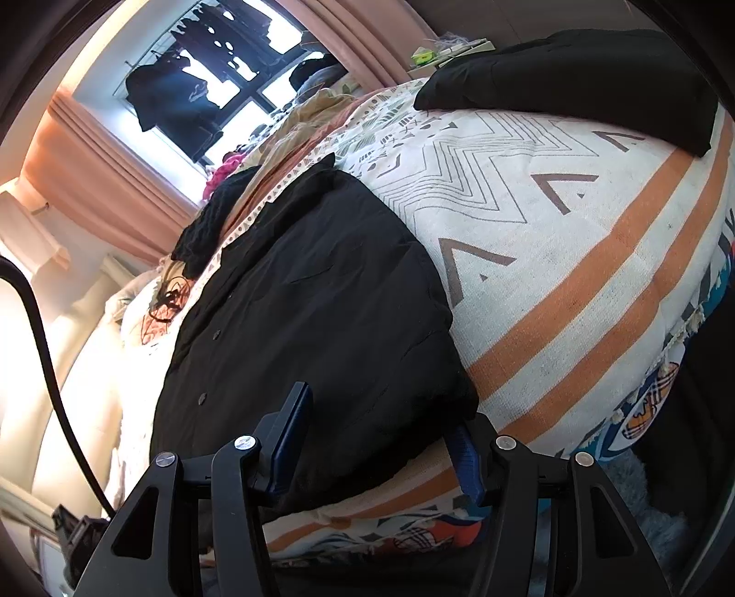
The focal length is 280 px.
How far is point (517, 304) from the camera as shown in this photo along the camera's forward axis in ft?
0.369

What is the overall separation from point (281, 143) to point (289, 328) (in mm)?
1146

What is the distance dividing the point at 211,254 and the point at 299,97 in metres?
1.290

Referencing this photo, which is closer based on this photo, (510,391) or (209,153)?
(510,391)

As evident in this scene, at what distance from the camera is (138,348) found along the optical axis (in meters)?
0.891

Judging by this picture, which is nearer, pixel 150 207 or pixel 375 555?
pixel 375 555

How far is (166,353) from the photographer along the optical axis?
69.4cm

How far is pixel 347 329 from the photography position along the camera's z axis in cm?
15.1

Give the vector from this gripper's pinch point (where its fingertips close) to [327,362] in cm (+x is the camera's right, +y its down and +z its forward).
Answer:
(-2.4, -1.2, 1.6)

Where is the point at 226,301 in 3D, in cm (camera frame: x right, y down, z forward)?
(-22.6, -2.3, 40.5)

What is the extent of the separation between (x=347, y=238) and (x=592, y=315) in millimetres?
174

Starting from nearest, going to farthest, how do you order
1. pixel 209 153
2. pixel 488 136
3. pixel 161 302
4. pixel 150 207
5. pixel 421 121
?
pixel 488 136, pixel 421 121, pixel 161 302, pixel 150 207, pixel 209 153

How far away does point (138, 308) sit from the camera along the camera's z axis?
1.032 metres

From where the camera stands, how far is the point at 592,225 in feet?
0.339

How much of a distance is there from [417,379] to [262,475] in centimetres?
6.3

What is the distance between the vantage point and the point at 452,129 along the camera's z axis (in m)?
0.244

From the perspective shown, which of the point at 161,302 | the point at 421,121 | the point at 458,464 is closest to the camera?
the point at 458,464

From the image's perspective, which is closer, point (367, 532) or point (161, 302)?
point (367, 532)

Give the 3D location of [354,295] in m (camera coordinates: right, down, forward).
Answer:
(-0.010, -0.012, 0.165)

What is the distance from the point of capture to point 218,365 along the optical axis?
264mm

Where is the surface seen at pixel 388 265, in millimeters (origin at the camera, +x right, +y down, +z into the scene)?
(9, -28, 156)

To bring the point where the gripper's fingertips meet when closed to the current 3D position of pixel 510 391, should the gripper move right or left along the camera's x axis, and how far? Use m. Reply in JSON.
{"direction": "right", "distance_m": 0.055}

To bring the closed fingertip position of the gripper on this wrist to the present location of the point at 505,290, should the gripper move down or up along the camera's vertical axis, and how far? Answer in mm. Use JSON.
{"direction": "up", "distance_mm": 48}

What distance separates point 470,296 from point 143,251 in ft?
6.817

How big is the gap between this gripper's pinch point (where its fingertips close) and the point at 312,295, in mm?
101

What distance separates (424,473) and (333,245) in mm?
178

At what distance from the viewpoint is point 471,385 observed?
0.091m
